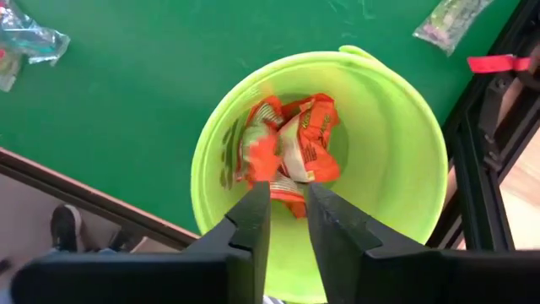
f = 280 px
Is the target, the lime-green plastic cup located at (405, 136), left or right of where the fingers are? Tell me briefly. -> The lime-green plastic cup located at (405, 136)? right.
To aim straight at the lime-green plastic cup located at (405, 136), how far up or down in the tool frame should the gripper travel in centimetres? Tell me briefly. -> Roughly 0.1 cm up.
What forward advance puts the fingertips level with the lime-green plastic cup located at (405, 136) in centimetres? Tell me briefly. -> 7.7 cm or so.
